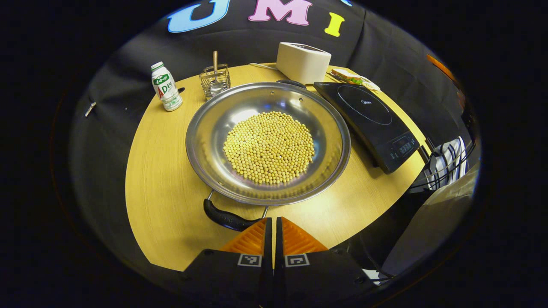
Estimate the distance from the camera to the wooden table at (x=167, y=188). I need it in centimeters.

20.8

How far is the pot at (x=268, y=143) from where the picture was taken, in centimeters?

25.1

Estimate depth: the induction cooktop at (x=369, y=122). I need it in centimeters.

26.4

